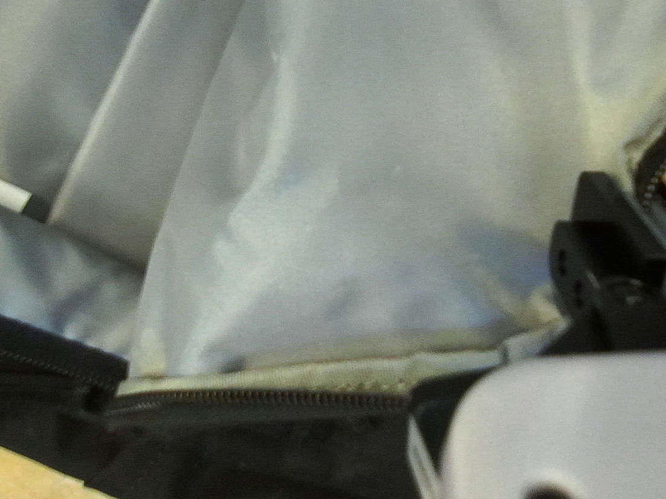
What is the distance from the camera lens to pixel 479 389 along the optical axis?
79 millimetres

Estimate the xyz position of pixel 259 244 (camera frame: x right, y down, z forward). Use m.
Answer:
(-0.018, -0.001, 0.163)

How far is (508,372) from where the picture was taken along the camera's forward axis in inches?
3.18

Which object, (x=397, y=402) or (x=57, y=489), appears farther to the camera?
(x=57, y=489)

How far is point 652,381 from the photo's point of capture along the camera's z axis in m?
0.076

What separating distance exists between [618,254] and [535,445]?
0.071 metres

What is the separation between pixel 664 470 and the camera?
0.067 m

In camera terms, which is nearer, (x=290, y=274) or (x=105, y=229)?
(x=290, y=274)

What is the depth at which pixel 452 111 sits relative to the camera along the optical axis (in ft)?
0.559

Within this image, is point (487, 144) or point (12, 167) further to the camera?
point (12, 167)

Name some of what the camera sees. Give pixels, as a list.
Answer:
- backpack (382, 139)

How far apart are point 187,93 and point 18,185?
69 millimetres

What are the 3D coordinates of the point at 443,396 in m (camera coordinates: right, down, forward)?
(0.018, 0.024, 0.103)

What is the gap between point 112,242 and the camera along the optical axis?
0.816 feet

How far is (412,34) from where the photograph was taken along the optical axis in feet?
0.554

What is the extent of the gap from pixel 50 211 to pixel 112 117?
4.1 cm

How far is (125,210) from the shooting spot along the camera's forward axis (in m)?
0.248

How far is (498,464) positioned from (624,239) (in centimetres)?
7.3
